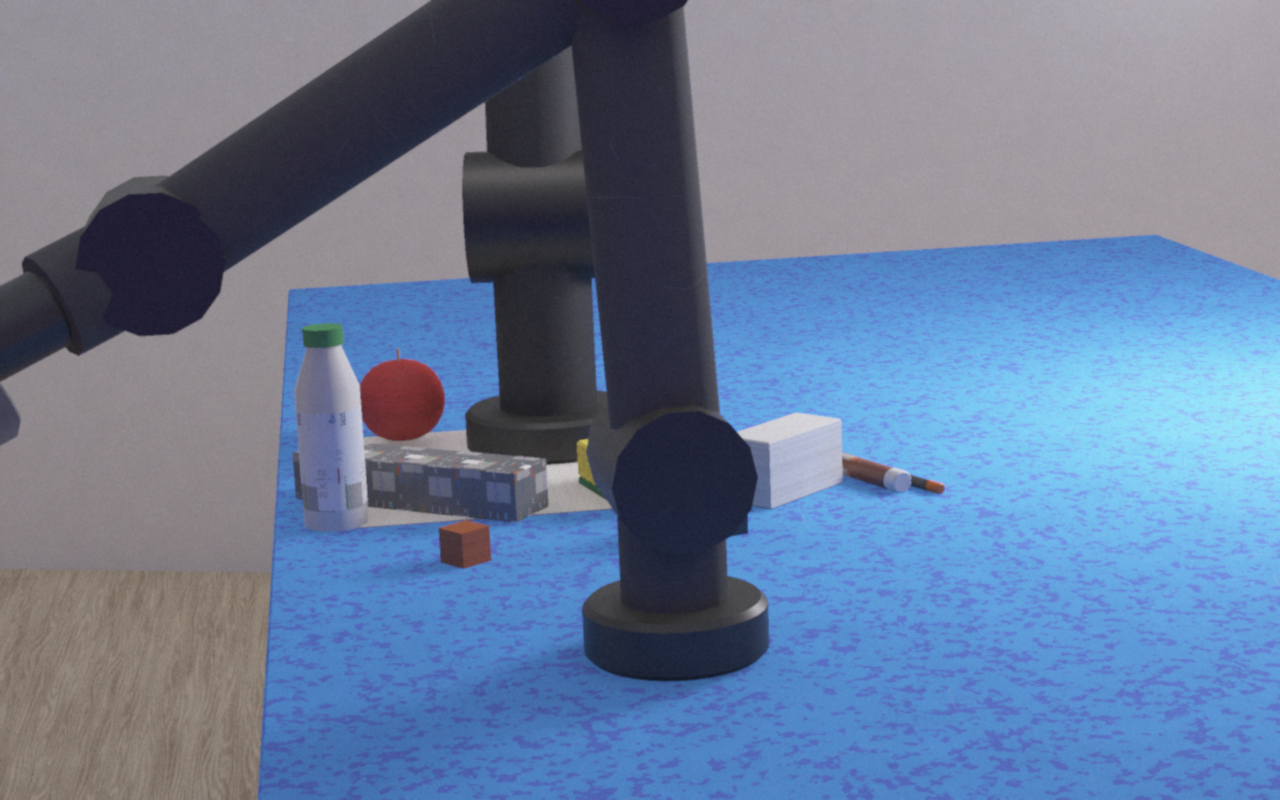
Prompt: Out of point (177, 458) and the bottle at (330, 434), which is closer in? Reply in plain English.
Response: Of point (177, 458) and the bottle at (330, 434), the shallower in depth is the bottle at (330, 434).

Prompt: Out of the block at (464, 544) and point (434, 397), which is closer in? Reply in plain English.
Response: Of the block at (464, 544) and point (434, 397), the shallower in depth is the block at (464, 544).

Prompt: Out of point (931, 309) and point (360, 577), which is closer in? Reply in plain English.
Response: Of point (931, 309) and point (360, 577), the shallower in depth is point (360, 577).

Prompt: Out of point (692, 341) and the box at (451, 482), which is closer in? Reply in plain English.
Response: Of point (692, 341) and the box at (451, 482), the shallower in depth is point (692, 341).

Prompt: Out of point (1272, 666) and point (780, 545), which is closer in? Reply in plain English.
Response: Of point (1272, 666) and point (780, 545), the shallower in depth is point (1272, 666).

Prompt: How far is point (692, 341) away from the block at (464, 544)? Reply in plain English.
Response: A straight line from point (692, 341) to the block at (464, 544) would be 0.33m long.

